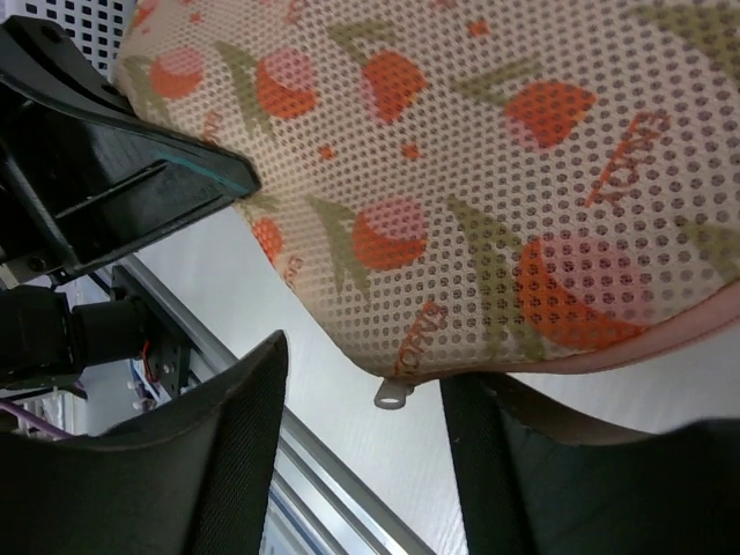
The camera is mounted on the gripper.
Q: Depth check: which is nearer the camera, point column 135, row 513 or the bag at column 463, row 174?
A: point column 135, row 513
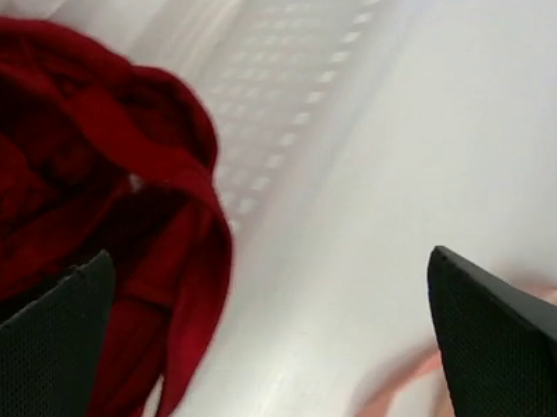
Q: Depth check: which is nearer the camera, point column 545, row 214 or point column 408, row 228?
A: point column 408, row 228
